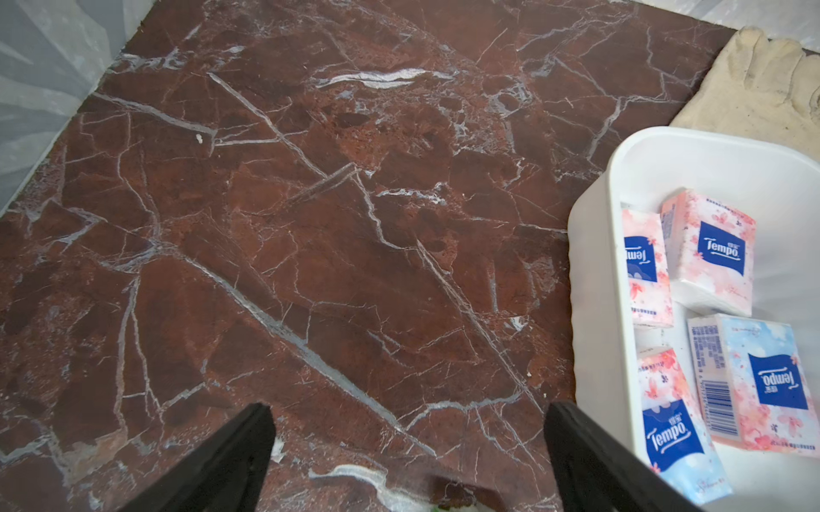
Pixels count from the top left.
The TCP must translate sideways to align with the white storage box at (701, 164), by 20 cm to the right.
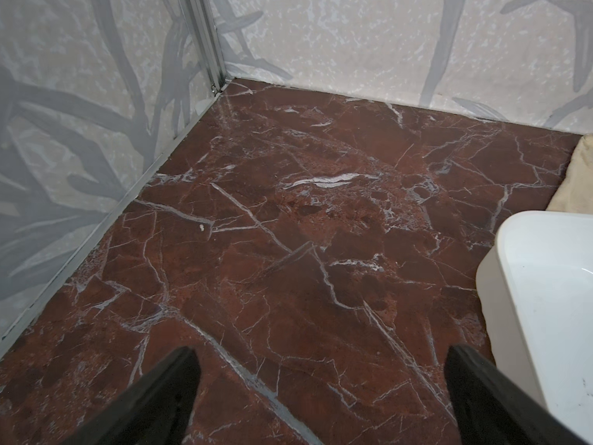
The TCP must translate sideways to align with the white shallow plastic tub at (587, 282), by 26 cm to the right.
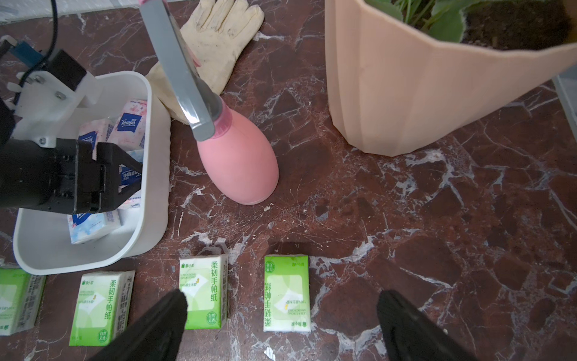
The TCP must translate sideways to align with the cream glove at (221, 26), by 11 cm to the left.
